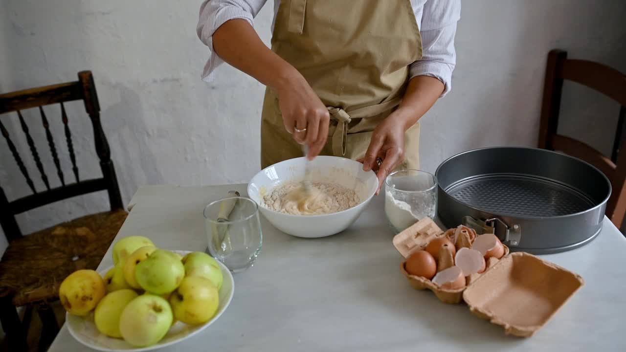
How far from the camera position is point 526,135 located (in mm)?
2174

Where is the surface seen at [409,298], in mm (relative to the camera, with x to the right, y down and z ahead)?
(170, 216, 840)

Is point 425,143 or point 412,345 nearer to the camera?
point 412,345

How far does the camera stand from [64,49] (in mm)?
1881

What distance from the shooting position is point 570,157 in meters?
1.08

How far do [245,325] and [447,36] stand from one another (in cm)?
90

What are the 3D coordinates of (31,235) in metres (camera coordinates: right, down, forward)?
(-0.96, 0.20, 1.62)

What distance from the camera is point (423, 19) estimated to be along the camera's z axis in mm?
1240

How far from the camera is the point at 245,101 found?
2.05 metres

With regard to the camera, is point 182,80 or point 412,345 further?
point 182,80

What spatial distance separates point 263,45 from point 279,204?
1.16 ft

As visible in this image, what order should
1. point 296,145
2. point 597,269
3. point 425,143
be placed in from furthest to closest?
point 425,143 > point 296,145 > point 597,269

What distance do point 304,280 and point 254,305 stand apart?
0.36 feet

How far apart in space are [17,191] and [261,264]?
158 centimetres

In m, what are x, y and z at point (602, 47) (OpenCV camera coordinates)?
(1.21, -0.54, 1.99)

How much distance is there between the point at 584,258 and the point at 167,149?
1.70 meters

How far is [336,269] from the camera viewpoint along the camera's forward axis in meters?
0.92

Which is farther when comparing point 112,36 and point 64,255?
point 112,36

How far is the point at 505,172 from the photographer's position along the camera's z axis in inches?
45.6

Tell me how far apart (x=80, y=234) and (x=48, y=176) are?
1.83 feet

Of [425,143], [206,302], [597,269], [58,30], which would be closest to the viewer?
[206,302]

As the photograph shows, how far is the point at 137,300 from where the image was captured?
2.26 feet

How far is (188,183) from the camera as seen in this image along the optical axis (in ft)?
7.23
